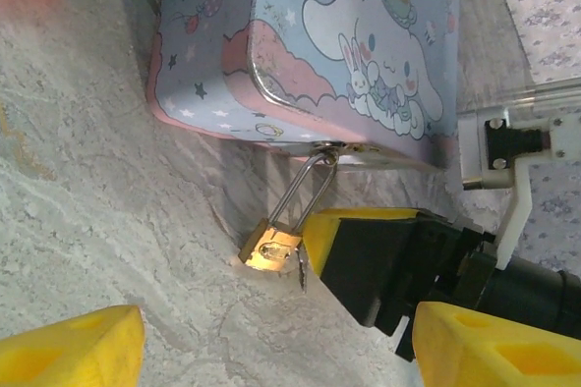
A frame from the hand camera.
<question>What forward distance along the gripper's axis separates the fingertips from the padlock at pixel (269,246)? Tell me briefly.</question>
<answer>Something like 101 millimetres.</answer>
<question>aim check on the padlock, tolerance 23 millimetres
True or false?</question>
<answer>false</answer>
